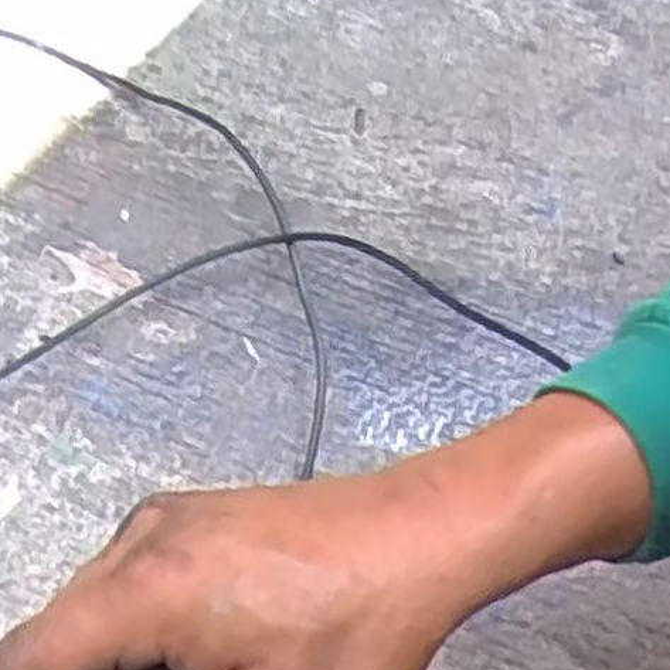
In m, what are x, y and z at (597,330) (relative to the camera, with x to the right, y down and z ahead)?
(0.151, -0.003, 0.638)

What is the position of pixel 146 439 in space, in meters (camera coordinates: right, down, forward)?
(-0.100, 0.055, 0.591)

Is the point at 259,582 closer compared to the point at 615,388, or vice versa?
the point at 259,582

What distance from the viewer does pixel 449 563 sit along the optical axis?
1.015ft

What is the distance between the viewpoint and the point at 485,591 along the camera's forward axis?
31.4 centimetres

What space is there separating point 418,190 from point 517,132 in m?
0.081

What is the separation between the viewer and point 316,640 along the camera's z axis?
0.296 m

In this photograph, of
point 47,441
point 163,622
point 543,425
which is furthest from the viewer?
point 47,441

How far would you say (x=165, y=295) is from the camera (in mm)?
628

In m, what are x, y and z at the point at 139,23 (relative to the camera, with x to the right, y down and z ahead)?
(-0.132, -0.210, 0.732)

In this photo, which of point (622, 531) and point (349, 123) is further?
point (349, 123)

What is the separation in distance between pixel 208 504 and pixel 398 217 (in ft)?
1.233

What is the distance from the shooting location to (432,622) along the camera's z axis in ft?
1.013

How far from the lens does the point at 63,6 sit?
2.427 feet

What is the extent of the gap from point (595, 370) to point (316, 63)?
43.0 centimetres

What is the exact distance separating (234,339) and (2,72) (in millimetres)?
245

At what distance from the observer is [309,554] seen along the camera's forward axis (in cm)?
30.4

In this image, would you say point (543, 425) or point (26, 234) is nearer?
point (543, 425)

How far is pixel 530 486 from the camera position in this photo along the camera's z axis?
31.6 cm

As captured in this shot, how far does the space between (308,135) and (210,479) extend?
234 mm

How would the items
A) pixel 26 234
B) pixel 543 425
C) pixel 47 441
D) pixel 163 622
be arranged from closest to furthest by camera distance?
1. pixel 163 622
2. pixel 543 425
3. pixel 47 441
4. pixel 26 234

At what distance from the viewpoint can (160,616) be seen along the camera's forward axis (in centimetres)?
29.4

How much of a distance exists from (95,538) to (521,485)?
309mm
